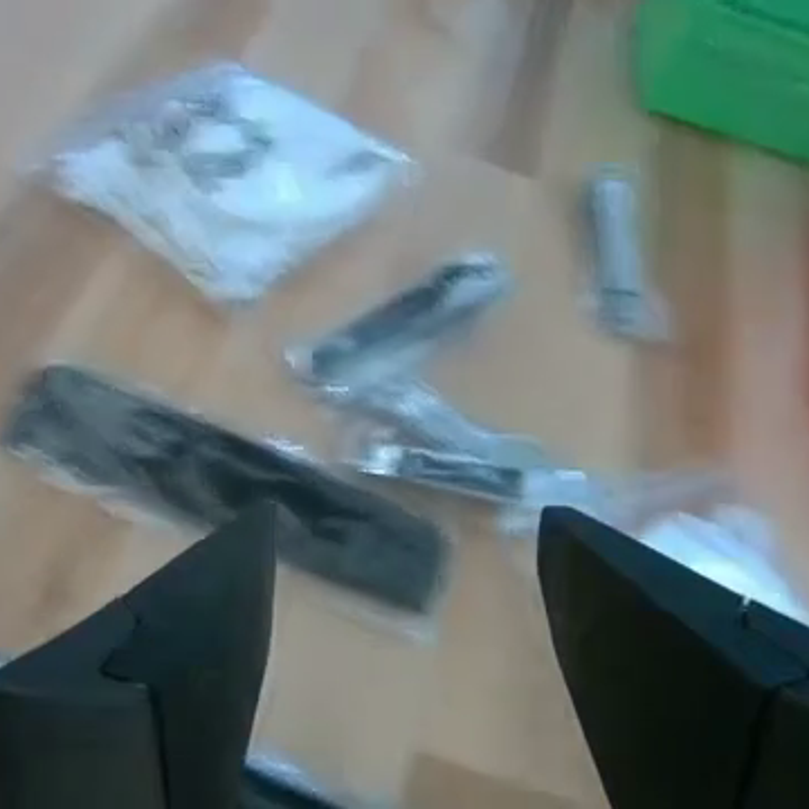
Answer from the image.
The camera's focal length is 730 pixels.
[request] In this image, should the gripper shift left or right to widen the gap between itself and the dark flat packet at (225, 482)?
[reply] right
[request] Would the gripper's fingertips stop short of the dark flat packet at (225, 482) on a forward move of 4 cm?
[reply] yes
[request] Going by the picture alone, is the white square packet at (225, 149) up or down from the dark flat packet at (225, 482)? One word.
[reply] up
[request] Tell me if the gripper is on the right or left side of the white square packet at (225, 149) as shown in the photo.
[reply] right
